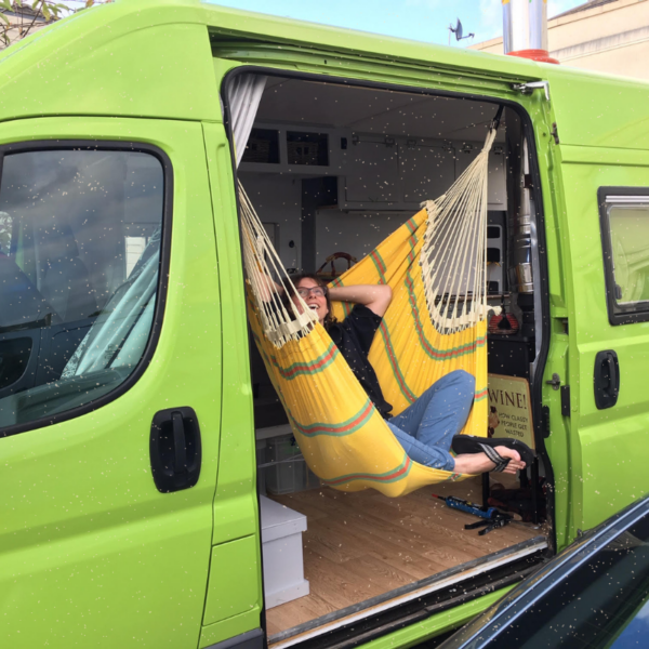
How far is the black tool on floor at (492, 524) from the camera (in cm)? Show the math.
Edge pixels: (464, 528), (513, 515)
Actual size ≈ 22.7 cm
Size in the image = √((513 − 464)² + (528 − 515)²) = 51 px
Focal length ≈ 660 px
Distance = focal length × actual size / size in the image = 660 × 22.7 / 51 = 293.8 cm
